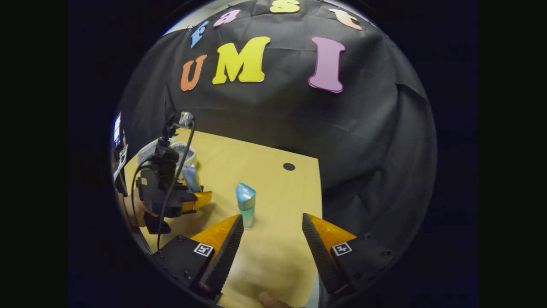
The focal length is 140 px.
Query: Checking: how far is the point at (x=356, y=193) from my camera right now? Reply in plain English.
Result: I'd say 87.1 cm.
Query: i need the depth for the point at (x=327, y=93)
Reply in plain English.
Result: Somewhere near 54.2 cm.
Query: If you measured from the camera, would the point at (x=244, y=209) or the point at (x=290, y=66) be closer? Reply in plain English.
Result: The point at (x=244, y=209) sits closer.
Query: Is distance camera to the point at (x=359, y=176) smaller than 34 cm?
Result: No
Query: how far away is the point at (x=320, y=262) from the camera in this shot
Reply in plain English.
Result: Close to 7.5 cm.
